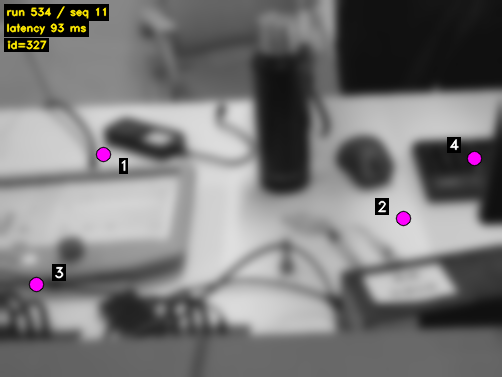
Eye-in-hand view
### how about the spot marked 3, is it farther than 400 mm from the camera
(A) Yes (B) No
(A)

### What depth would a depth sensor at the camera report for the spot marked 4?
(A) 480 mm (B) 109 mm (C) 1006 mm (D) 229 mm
(C)

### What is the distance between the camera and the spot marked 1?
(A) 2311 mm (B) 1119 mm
(B)

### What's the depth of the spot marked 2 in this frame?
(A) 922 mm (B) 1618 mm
(A)

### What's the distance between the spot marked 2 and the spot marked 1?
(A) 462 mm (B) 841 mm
(A)

